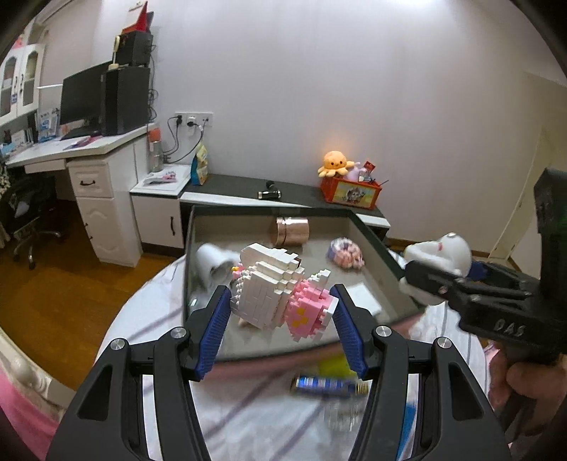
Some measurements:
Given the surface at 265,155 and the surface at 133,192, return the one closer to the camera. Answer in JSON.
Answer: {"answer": "surface at 133,192"}
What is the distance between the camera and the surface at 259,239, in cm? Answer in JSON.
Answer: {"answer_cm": 35.8}
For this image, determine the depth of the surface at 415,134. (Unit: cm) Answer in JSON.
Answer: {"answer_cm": 118.2}
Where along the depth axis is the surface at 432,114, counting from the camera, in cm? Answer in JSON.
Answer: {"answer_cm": 107.7}
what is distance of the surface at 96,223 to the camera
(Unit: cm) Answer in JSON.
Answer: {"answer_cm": 86.9}
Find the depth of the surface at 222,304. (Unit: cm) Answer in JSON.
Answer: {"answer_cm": 9.7}
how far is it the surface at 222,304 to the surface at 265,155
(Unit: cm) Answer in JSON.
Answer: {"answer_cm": 128.4}
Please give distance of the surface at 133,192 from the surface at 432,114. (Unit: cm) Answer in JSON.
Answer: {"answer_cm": 195.2}
